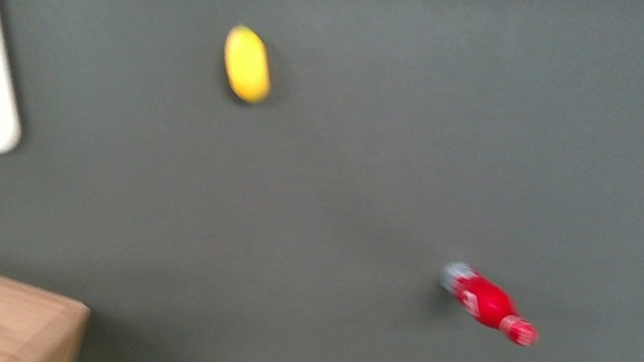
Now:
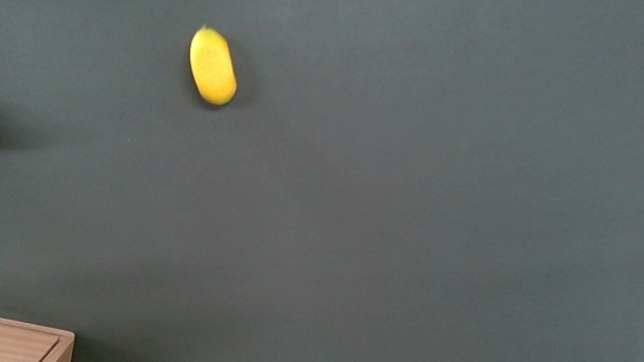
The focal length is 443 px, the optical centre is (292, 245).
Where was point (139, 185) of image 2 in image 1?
[165, 170]
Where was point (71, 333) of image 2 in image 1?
[85, 306]
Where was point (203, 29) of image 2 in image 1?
[240, 27]
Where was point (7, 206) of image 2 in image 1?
[40, 178]
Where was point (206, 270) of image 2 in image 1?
[220, 259]
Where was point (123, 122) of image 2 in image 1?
[157, 109]
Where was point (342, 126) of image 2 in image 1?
[363, 133]
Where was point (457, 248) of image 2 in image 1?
[465, 263]
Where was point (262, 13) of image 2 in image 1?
[299, 19]
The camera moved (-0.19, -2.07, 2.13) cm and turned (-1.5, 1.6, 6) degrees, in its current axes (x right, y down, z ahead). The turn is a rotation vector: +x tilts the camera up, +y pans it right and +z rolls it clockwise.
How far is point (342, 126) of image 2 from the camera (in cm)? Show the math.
In image 1: (363, 133)
Lens distortion: small
Corrected for the turn = (363, 133) rotated by (1.5, -1.6, -6) degrees = (338, 115)
Parallax in y = 115 - 126 = -11 px
Pixels from centre = 115 - 245 = -130 px
Depth = (focal length · move down - pixels from centre · move ahead) / parallax = (443 · (-2.07) - (-130) · 2.13) / (-11) = (-917.01 - (-276.9)) / (-11) = -640.11 / (-11) = 58.2 cm
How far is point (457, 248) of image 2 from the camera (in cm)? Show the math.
In image 1: (465, 263)
Lens distortion: small
Corrected for the turn = (465, 263) rotated by (1.5, -1.6, -6) degrees = (451, 234)
Parallax in y = 234 - 248 = -14 px
Pixels from centre = 234 - 245 = -11 px
Depth = (focal length · move down - pixels from centre · move ahead) / parallax = (443 · (-2.07) - (-11) · 2.13) / (-14) = (-917.01 - (-23.43)) / (-14) = -893.58 / (-14) = 63.8 cm
